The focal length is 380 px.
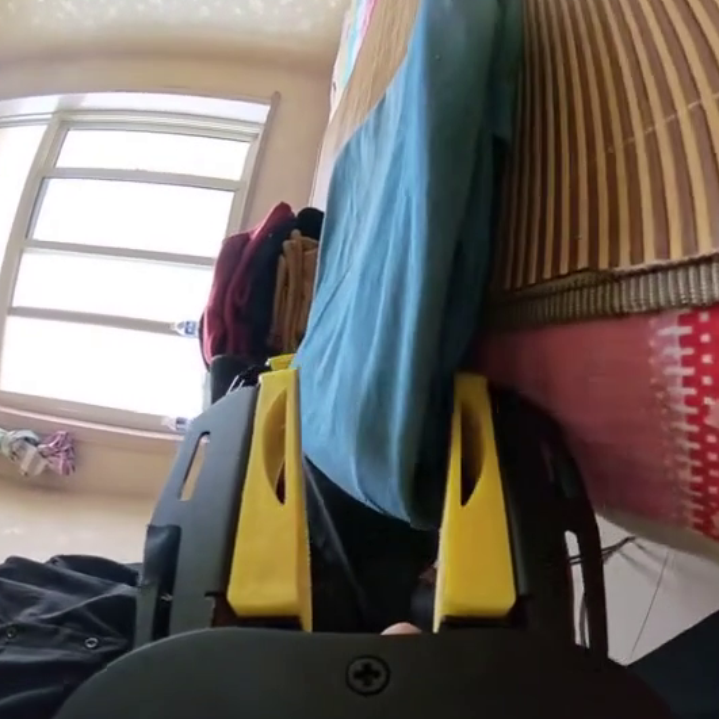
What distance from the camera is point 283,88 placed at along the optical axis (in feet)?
5.480

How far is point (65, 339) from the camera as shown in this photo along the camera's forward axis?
163.8 cm

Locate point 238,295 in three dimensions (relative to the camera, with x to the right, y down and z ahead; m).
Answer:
(-0.206, -0.110, 0.626)

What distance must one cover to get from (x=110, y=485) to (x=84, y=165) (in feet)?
5.710

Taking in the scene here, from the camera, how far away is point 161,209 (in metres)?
1.760

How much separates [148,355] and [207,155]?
1.114 metres

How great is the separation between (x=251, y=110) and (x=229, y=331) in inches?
66.98

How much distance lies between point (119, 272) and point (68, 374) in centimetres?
59.0

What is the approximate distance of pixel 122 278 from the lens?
1715 mm

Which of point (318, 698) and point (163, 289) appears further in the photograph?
point (163, 289)

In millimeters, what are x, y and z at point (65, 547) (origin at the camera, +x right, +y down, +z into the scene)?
(-1065, 653, 1014)

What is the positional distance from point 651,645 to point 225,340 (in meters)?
0.960

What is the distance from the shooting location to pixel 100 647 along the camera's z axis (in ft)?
0.668

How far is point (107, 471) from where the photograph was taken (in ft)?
4.959

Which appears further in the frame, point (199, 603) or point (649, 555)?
point (649, 555)

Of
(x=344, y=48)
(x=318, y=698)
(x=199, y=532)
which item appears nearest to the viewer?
(x=318, y=698)

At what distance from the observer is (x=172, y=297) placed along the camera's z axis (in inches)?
69.73

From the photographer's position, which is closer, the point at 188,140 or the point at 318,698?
the point at 318,698

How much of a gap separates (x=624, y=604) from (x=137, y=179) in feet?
8.375

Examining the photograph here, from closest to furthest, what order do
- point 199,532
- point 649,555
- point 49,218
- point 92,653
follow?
point 199,532, point 92,653, point 649,555, point 49,218

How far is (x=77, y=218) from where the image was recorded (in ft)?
5.460

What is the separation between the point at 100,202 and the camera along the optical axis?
169.2cm

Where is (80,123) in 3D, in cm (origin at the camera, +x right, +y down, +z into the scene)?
(-163.9, -141.1, 164.1)
